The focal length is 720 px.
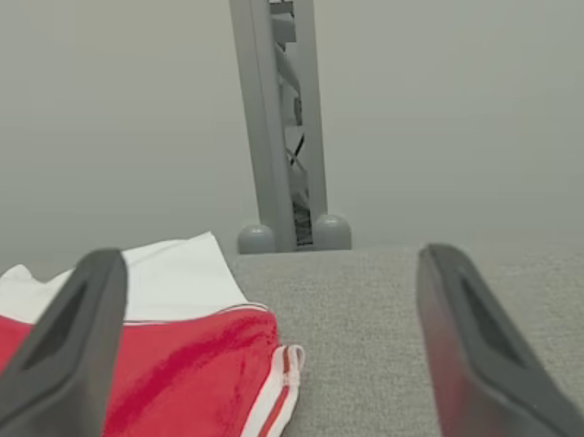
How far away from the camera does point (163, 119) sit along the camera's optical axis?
681 millimetres

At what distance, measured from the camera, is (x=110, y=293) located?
0.10 m

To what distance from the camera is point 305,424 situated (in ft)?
0.94

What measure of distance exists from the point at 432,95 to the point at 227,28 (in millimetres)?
197

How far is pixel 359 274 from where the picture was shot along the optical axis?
39.0 cm

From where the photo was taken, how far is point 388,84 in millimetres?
664

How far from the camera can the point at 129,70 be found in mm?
663

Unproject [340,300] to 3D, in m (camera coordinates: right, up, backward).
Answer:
(0.024, -0.041, -0.368)

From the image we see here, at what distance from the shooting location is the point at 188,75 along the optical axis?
66.3 cm

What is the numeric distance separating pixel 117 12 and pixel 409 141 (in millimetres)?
294

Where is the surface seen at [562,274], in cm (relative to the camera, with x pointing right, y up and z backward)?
(13.9, -2.8, -37.9)

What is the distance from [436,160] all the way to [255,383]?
0.45 meters

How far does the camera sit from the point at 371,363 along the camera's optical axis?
318mm

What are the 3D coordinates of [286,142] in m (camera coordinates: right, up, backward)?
(-0.007, 0.075, -0.699)

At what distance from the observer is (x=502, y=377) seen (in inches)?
3.31
